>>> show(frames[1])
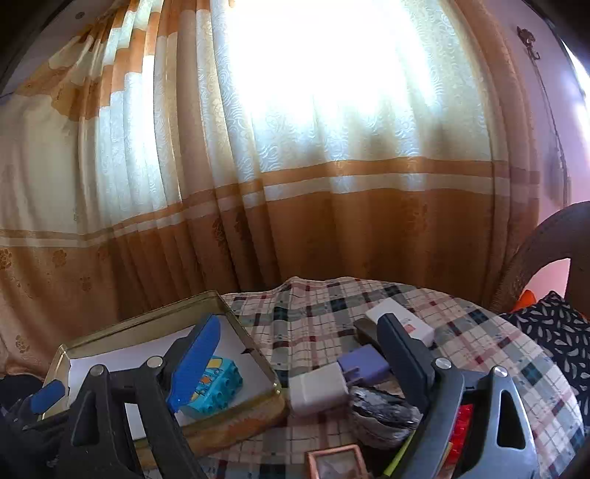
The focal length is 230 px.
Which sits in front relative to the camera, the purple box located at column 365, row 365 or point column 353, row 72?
purple box located at column 365, row 365
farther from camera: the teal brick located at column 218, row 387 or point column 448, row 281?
point column 448, row 281
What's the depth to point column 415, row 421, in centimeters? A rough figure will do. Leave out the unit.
10
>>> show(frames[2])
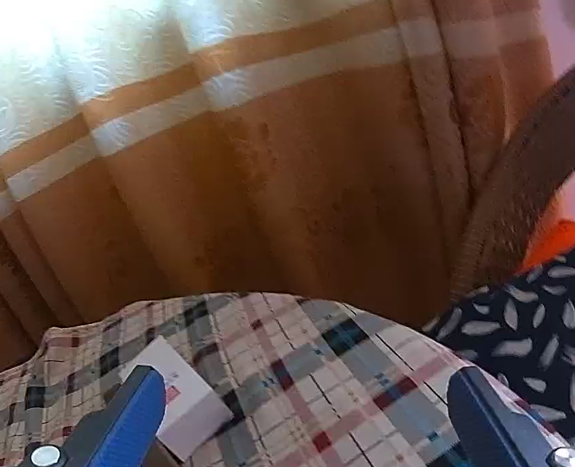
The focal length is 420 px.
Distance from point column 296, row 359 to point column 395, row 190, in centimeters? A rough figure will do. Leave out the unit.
28
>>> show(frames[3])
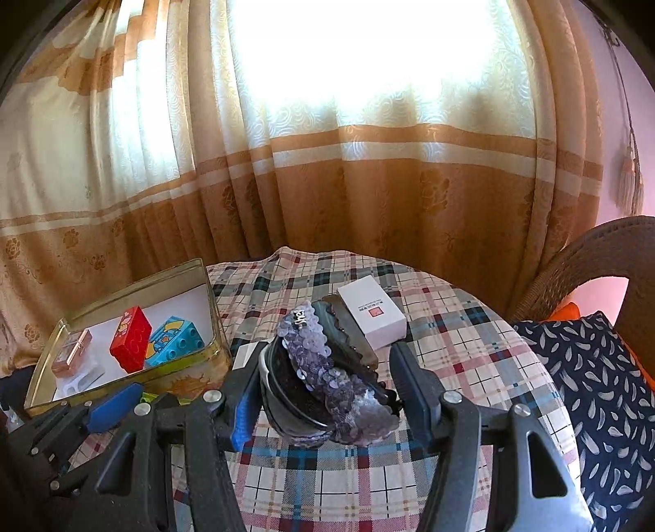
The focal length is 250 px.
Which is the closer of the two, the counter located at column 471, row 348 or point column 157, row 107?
counter located at column 471, row 348
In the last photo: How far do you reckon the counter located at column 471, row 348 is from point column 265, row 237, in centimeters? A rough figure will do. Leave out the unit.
57
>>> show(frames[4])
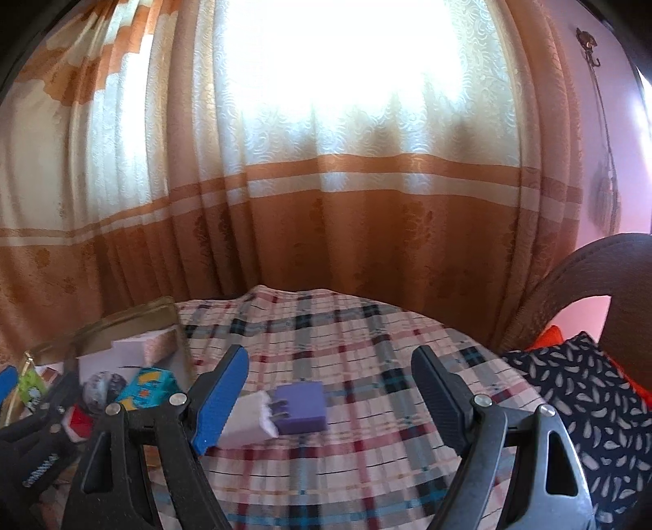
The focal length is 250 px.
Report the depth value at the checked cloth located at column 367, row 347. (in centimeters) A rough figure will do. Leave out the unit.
24
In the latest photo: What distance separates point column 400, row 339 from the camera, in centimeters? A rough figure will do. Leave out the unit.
24
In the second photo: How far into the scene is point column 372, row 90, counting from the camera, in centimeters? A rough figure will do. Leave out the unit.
40
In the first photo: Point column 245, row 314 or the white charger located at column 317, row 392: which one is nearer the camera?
white charger located at column 317, row 392
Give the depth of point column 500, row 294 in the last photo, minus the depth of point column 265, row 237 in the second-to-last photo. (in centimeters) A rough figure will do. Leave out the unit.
-27
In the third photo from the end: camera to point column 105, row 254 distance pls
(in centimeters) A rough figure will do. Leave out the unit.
52
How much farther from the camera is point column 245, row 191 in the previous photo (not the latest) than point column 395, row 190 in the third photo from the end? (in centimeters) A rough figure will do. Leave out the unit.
12
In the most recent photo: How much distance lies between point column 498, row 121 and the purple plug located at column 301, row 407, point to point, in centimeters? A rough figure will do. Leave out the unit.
46
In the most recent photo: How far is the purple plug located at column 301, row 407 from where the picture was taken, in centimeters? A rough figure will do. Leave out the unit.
17
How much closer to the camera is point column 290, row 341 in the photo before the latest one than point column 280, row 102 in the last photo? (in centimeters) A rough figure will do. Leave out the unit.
30
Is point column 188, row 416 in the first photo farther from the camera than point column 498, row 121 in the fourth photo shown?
No.
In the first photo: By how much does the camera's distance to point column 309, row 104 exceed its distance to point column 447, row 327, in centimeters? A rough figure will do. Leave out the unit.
22
